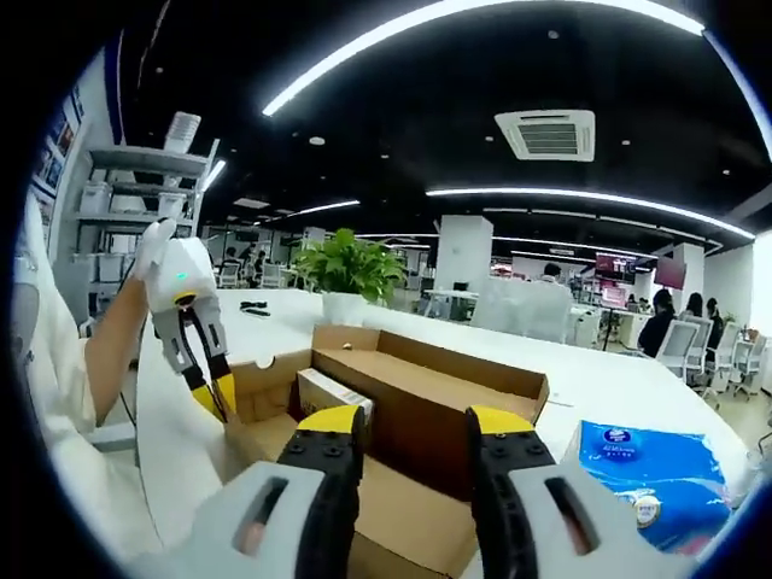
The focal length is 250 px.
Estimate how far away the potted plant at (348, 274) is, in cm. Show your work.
True span ≈ 25.4 cm
Edges: (321, 242), (373, 302)
Span in pixels = √((373 - 321)² + (302 - 242)²) = 79 px
Depth = focal length × true span / span in pixels = 250 × 25.4 / 79 = 80.4 cm
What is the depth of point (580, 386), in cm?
47.0
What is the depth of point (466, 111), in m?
2.046
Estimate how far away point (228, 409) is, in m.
0.190
